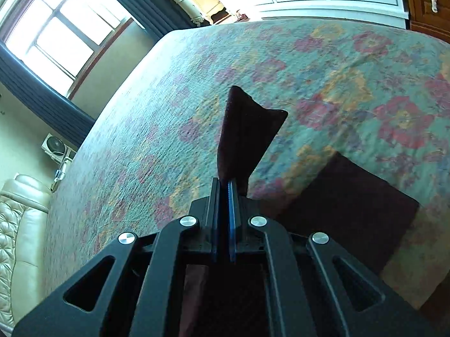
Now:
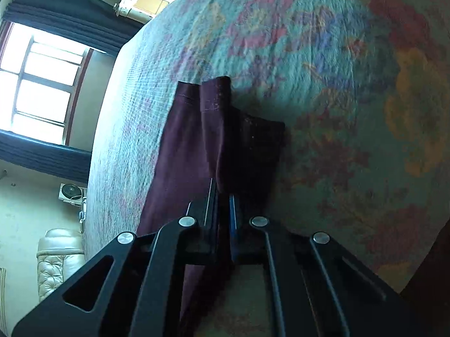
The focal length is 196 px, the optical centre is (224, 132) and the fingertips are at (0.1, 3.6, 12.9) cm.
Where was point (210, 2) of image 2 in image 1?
[350, 65]
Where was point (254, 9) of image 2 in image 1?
[401, 107]
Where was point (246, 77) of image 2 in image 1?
[393, 163]
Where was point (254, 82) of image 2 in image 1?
[399, 171]
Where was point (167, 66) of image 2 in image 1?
[285, 98]
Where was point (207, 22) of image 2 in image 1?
[351, 86]
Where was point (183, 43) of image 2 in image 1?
[313, 87]
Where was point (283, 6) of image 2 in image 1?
[424, 121]
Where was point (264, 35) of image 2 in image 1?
[410, 138]
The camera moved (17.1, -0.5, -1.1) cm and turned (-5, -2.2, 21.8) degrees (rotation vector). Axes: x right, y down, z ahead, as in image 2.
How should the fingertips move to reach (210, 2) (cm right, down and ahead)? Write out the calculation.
Same point in image 1: (350, 65)
Lens distortion: too large to triangulate
Depth ≈ 24.4 cm
Right of the camera ≈ -2.2 cm
Down from the camera ≈ -19.5 cm
From the fingertips = (right, down, depth) - fingertips = (-2.2, -19.5, 24.4) - (0.1, 3.6, 12.9) = (-2.3, -23.1, 11.5) cm
Is that point where the fingertips would close? no
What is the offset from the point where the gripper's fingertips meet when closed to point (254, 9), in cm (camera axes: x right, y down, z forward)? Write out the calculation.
Same point in image 1: (401, 107)
Lens distortion: too large to triangulate
Depth ≈ 16.5 cm
Right of the camera ≈ 2.9 cm
Down from the camera ≈ -12.3 cm
From the fingertips = (right, down, depth) - fingertips = (2.9, -12.3, 16.5) - (0.1, 3.6, 12.9) = (2.8, -15.9, 3.6) cm
Is that point where the fingertips would close? no
